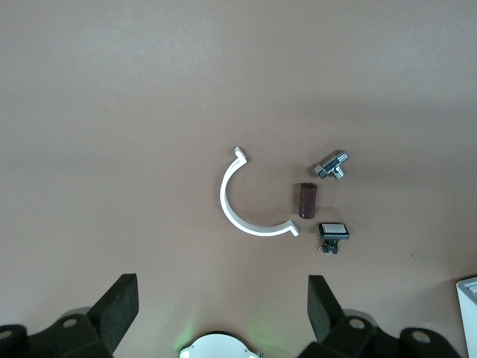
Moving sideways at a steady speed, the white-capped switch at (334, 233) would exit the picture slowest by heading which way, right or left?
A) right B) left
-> B
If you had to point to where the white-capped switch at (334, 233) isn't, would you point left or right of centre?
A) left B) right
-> A
